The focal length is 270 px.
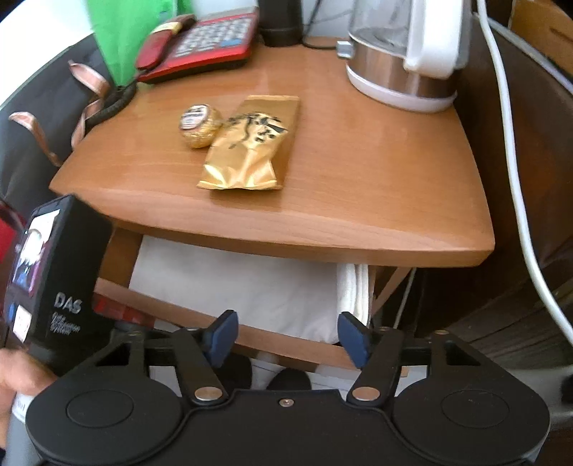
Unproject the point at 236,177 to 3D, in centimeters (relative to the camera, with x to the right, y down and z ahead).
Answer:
(-3.9, -5.4, 17.6)

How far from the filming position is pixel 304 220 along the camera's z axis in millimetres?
179

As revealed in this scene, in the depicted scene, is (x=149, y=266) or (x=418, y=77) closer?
(x=418, y=77)

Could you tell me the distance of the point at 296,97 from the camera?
23.6cm

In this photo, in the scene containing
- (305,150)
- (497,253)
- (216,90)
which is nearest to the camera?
(497,253)

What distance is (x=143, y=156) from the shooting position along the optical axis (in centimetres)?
22.5

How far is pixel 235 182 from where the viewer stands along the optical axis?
0.575ft

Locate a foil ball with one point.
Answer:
(198, 125)

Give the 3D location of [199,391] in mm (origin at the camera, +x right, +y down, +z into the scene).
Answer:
(-22, 33, 55)

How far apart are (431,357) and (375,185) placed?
0.146 m

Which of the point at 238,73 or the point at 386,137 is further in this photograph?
the point at 238,73

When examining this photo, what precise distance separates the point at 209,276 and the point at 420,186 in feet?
0.872

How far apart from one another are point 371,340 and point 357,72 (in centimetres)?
25.4

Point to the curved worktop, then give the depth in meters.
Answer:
(358, 200), 0.183 meters

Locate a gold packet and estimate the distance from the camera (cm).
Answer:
[250,143], 18.6 cm

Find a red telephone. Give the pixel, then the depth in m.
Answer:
(200, 47), 0.258 m

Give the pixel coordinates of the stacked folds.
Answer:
[355, 290]

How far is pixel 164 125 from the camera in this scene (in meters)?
0.243

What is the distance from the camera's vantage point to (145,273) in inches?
12.80

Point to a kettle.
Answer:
[404, 53]

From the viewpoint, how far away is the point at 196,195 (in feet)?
0.643

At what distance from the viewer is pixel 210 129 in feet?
0.648
